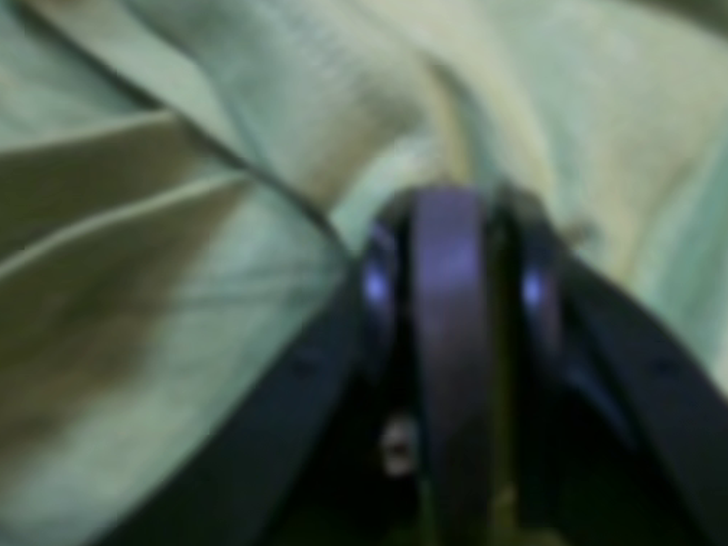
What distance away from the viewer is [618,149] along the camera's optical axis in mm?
106

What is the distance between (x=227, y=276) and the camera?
0.377 ft

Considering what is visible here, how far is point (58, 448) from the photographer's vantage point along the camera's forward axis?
0.12 metres

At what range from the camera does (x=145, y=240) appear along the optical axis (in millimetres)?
115

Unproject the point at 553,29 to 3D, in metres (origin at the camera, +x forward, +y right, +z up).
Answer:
(0.109, 0.027, 0.034)

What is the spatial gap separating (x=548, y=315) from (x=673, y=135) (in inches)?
1.48

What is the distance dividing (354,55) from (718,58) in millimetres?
51

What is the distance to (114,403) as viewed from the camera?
11.8 cm

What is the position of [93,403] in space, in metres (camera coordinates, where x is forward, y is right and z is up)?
(0.119, -0.037, -0.019)

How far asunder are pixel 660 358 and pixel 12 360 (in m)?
0.09

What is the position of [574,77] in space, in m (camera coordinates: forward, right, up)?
(0.107, 0.029, 0.027)

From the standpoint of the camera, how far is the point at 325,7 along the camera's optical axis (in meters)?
0.11

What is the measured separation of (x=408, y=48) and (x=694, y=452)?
6.6cm

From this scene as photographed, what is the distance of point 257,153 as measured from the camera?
111mm

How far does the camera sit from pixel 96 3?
11.9 cm

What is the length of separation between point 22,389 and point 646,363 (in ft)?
0.29

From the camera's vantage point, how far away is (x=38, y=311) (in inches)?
4.62
